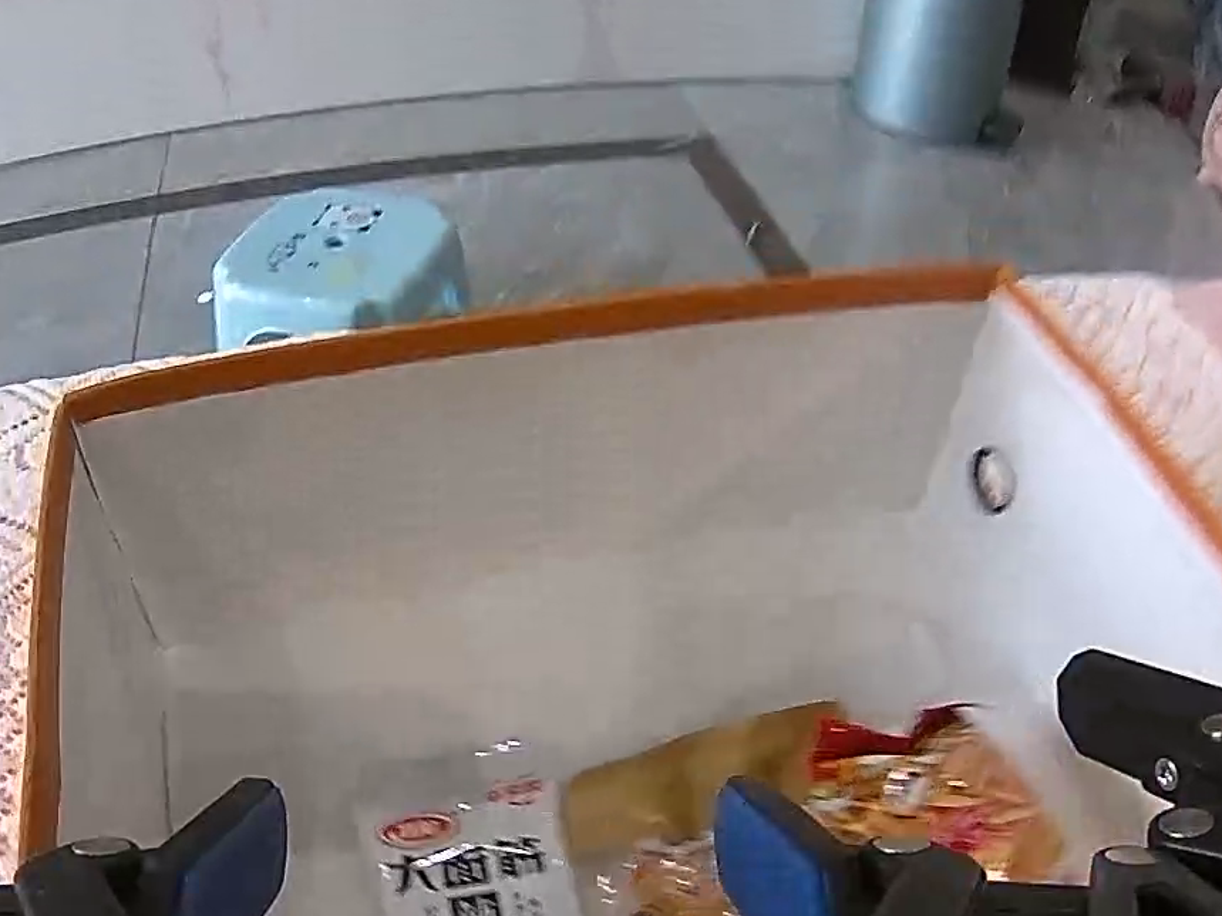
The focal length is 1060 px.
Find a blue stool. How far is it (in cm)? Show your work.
Pixel: (333, 261)
Endpoints: (213, 277), (459, 241)
Size in pixels = sqrt((459 - 213)**2 + (277 - 241)**2) = 249 px
True size ~ 23.6 cm
Distance from the camera = focal length * true size / size in pixels = 1060 * 23.6 / 249 = 100.5 cm
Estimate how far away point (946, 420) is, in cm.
35.0
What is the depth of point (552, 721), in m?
0.328
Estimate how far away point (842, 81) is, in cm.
158.3
